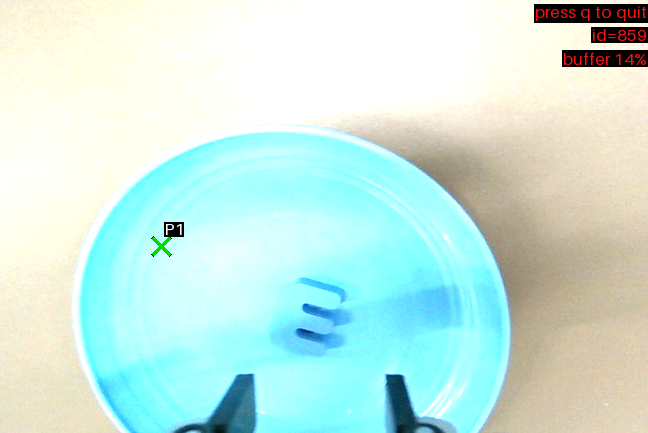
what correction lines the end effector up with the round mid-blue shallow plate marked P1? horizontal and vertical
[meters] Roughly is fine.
left: 0.08 m, up: 0.06 m
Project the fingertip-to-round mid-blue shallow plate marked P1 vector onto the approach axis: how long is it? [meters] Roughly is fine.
0.03 m
